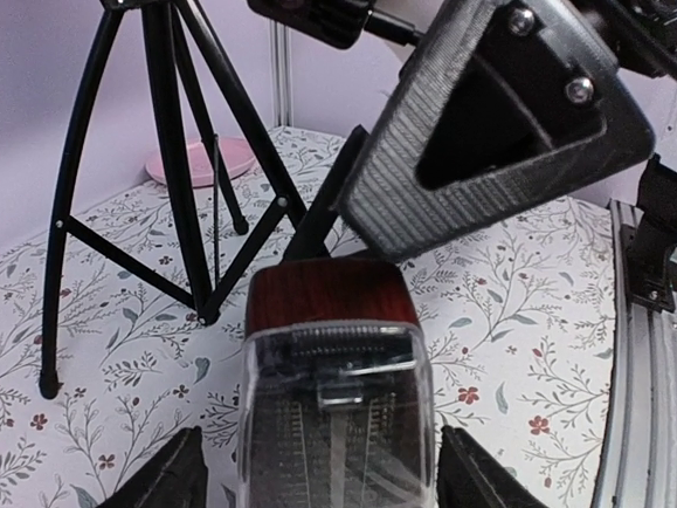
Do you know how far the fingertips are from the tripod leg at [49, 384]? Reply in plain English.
Distance from the fingertips to the tripod leg at [49, 384]: 287 mm.
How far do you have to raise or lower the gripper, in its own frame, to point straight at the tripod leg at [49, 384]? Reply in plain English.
It's 128 mm down.
